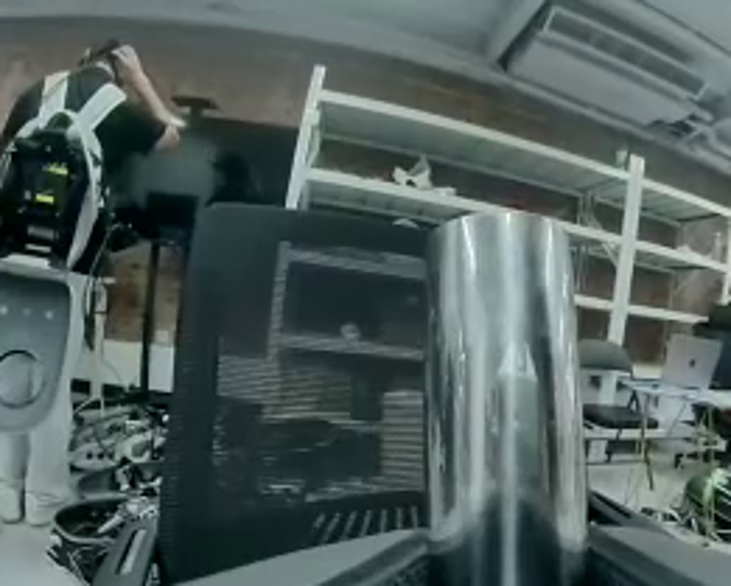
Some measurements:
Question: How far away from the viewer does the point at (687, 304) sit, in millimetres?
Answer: 3106 millimetres.

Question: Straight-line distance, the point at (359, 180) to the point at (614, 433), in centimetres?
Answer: 230.7 centimetres.

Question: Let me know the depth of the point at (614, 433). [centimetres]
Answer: 244.4 centimetres.

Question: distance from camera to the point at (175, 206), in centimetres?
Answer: 249.9 centimetres.

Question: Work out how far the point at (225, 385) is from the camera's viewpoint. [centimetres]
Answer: 43.9 centimetres.

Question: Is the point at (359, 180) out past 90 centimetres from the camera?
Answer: Yes.

